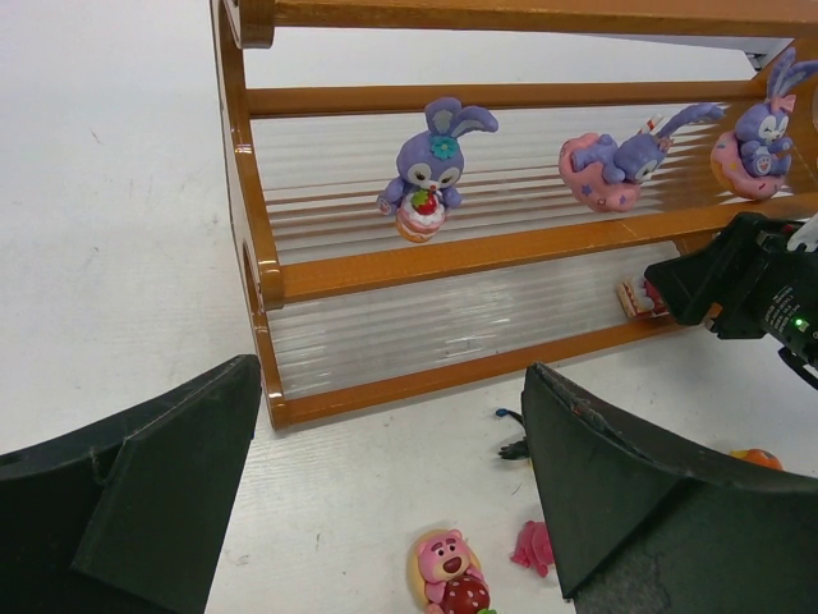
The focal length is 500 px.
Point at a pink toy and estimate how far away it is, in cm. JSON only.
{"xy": [532, 553], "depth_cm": 38.1}
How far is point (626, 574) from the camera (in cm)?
7.9
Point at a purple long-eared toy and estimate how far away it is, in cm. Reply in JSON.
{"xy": [418, 197], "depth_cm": 27.3}
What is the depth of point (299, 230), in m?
0.298
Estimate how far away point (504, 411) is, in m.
0.435
